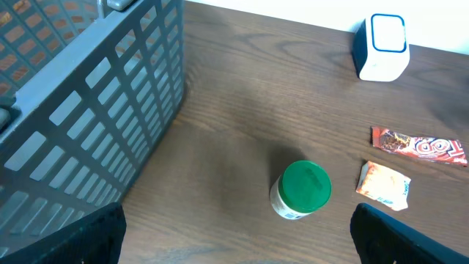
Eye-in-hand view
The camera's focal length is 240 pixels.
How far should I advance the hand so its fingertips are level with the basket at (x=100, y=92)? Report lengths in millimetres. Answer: 115 mm
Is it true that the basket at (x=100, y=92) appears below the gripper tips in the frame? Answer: No
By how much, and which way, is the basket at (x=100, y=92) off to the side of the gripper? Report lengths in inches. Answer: Left 4.3 in
